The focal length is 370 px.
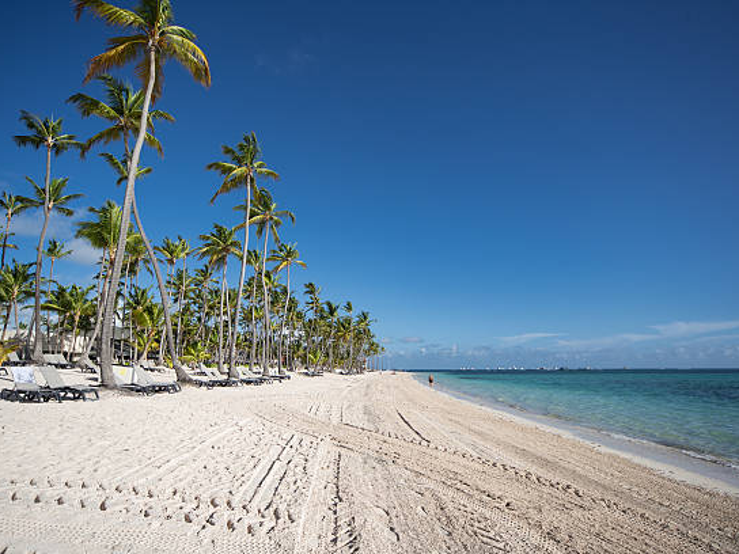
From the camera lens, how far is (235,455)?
594 centimetres

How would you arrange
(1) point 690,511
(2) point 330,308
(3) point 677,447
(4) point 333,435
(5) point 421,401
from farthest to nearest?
(2) point 330,308
(5) point 421,401
(3) point 677,447
(4) point 333,435
(1) point 690,511

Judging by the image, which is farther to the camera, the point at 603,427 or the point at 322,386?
the point at 322,386

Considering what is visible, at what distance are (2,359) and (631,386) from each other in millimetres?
64281

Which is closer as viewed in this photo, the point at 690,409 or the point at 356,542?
the point at 356,542

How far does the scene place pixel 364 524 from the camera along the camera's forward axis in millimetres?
3932

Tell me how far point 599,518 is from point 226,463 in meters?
5.17

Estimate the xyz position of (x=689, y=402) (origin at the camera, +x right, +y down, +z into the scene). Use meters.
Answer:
(22.55, 8.94, 27.11)

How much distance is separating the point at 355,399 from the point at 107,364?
10532 mm

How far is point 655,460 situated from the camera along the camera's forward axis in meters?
9.68

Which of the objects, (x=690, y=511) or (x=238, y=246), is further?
(x=238, y=246)

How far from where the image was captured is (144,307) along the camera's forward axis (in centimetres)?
3056

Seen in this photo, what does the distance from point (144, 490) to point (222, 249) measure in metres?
24.2

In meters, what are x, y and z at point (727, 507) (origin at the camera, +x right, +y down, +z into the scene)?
(5.82, 3.77, 6.27)

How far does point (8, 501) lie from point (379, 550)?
3648 mm

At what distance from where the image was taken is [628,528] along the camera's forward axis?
471 cm

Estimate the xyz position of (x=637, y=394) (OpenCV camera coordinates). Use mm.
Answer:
(24571, 10868, 35041)

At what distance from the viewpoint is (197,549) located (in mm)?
3073

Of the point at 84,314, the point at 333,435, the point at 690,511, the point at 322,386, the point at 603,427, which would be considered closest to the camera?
the point at 690,511

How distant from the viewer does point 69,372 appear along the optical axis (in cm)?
1925

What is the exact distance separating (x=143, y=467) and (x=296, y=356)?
68137 millimetres

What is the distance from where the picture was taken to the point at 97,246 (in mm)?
24684

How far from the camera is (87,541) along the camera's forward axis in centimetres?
296
